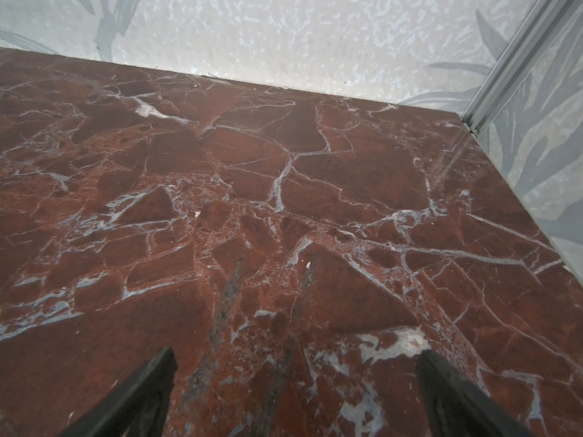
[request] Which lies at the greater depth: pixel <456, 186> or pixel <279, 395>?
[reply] pixel <456, 186>
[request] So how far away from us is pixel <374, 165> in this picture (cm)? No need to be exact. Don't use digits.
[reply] twenty-eight centimetres
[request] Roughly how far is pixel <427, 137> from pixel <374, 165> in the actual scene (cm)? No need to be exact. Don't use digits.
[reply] twelve centimetres
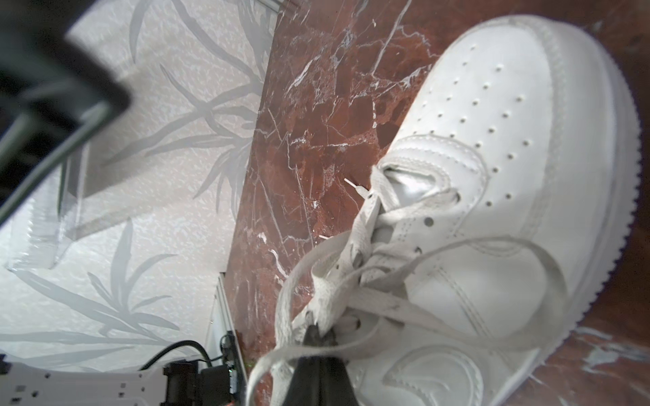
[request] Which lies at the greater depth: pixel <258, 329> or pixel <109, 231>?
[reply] pixel <109, 231>
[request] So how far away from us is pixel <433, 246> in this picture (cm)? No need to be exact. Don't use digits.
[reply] ten centimetres
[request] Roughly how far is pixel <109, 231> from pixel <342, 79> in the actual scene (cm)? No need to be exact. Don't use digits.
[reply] sixty-four centimetres
